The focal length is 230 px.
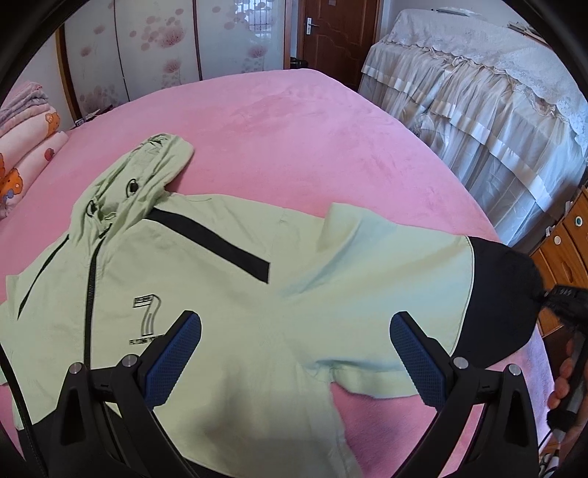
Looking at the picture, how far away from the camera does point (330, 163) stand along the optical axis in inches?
13.52

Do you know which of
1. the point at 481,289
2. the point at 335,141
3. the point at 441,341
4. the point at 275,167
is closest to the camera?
the point at 441,341

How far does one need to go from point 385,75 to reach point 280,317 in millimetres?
1475

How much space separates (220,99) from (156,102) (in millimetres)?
389

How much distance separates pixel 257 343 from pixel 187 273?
0.105 metres

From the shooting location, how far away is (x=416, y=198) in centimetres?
30.0

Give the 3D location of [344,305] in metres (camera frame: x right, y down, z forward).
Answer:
(0.044, 0.047, 0.187)

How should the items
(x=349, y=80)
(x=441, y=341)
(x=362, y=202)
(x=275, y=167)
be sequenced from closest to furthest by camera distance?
(x=441, y=341), (x=362, y=202), (x=275, y=167), (x=349, y=80)

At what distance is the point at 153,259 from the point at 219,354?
5.41 inches

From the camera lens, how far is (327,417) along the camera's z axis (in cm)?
14.2

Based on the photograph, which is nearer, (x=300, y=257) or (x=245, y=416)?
(x=245, y=416)

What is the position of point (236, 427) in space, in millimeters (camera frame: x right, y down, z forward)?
(-45, 141, 135)

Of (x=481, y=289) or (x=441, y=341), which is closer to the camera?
(x=441, y=341)

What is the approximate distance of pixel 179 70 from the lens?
46.31 inches

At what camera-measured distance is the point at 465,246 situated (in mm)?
236

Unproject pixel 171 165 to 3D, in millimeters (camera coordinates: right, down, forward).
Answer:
(-200, -139, 315)

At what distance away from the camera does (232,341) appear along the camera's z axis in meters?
0.177

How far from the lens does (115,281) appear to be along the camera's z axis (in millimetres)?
210

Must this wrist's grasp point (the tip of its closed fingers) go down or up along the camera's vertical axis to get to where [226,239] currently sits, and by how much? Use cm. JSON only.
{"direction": "up", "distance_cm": 4.5}

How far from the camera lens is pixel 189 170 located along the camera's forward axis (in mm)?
332

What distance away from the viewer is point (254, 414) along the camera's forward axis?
0.464ft

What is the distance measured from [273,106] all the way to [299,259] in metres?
0.509

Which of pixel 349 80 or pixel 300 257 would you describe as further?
pixel 349 80

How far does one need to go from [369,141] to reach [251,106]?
35.5 centimetres

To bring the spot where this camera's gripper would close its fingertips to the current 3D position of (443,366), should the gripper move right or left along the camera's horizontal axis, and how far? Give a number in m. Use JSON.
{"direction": "right", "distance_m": 0.053}

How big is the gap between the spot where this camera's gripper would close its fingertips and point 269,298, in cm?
7.1

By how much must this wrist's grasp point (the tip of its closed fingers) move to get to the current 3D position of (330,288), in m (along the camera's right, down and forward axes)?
(0.034, 0.000, 0.066)
